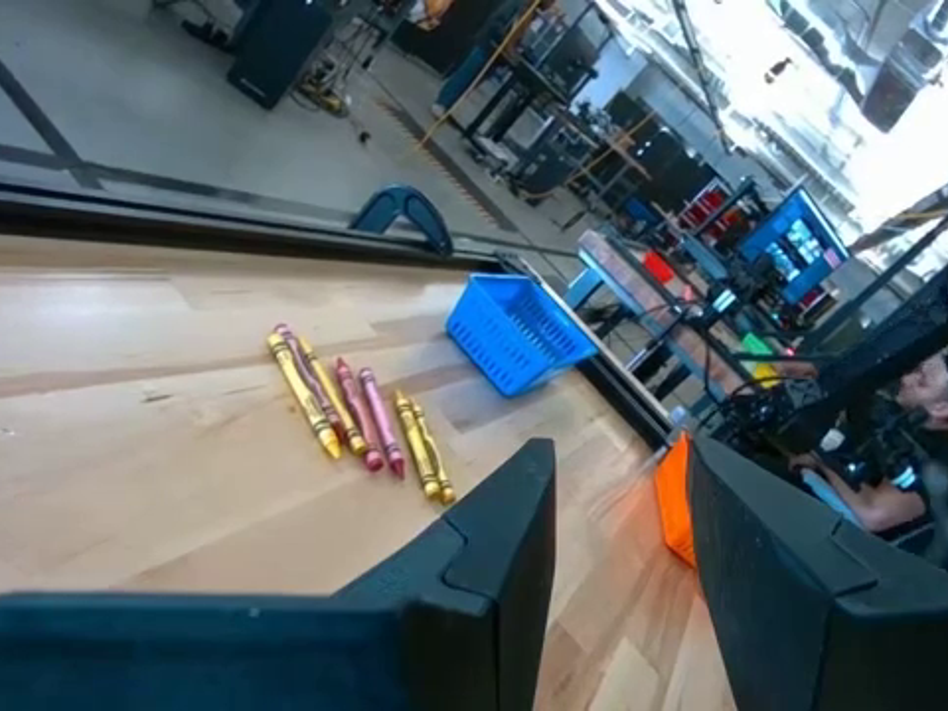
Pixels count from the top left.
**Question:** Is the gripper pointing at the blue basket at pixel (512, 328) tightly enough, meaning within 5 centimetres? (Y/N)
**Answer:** N

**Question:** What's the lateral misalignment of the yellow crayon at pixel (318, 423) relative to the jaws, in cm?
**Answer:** 15.1 centimetres to the left

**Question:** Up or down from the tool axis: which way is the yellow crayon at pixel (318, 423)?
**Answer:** down

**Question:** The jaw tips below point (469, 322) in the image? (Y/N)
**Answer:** Y

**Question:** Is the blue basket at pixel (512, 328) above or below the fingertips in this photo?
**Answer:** above

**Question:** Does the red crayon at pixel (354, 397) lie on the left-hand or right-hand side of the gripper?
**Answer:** left

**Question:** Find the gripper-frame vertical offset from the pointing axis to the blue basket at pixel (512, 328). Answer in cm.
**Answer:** 10.5 centimetres down

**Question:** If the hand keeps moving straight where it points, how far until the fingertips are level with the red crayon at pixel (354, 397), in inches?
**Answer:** approx. 10.5 inches

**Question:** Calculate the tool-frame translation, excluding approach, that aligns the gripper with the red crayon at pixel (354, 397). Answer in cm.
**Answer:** 14.5 centimetres to the left and 10.1 centimetres down

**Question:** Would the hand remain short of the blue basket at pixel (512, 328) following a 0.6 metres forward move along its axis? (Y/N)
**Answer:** N

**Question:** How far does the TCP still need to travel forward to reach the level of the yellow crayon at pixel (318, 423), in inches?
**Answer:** approx. 8.8 inches

